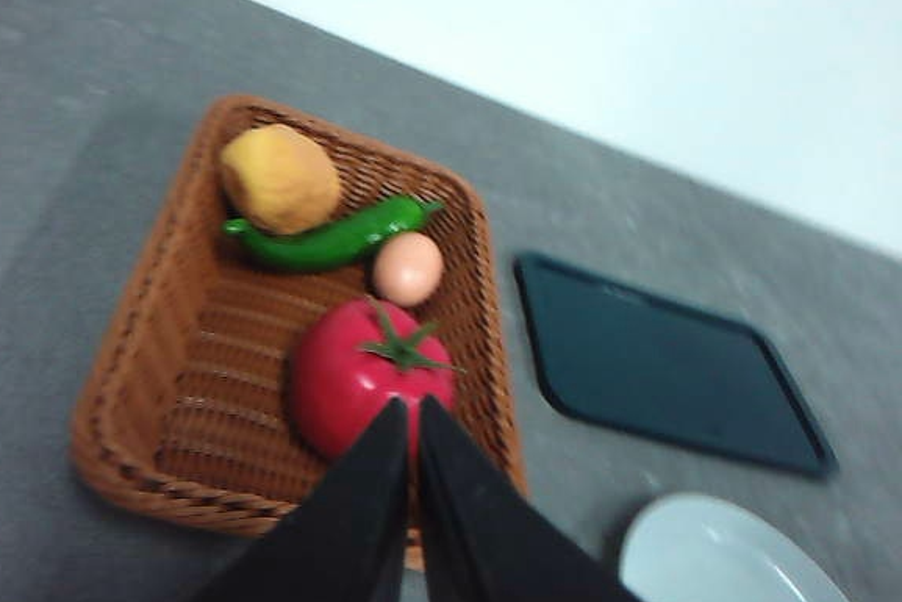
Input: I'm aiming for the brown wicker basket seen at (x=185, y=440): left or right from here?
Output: left
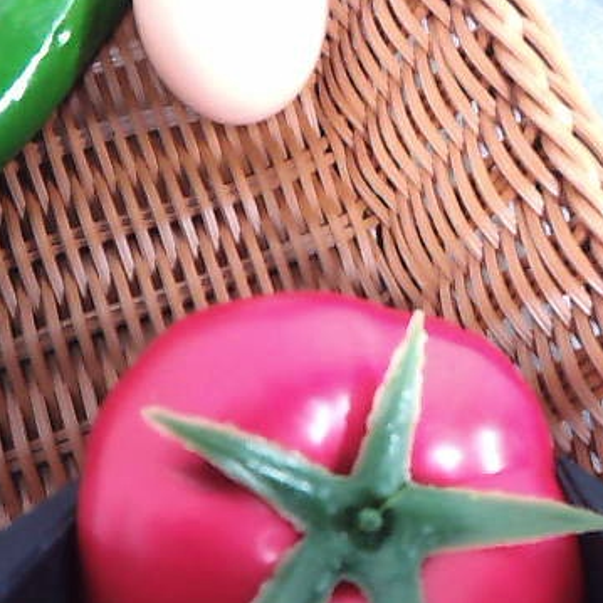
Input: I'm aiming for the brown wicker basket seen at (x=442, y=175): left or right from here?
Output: right
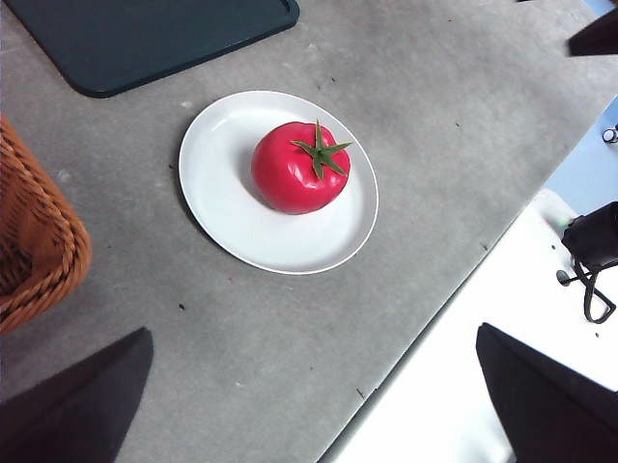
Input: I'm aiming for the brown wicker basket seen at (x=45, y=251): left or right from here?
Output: left
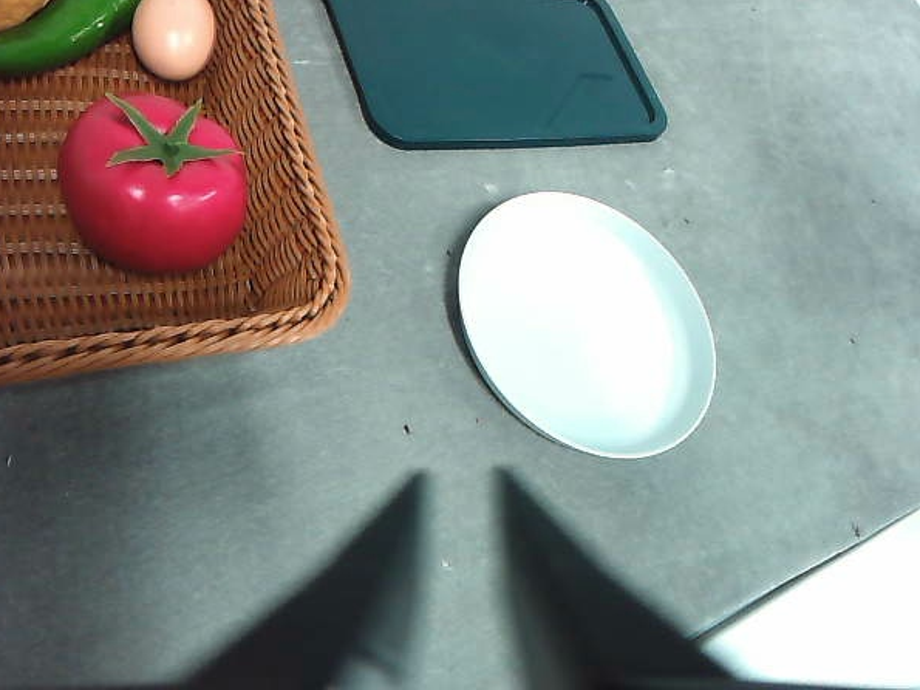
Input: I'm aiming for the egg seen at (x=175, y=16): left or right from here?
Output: left
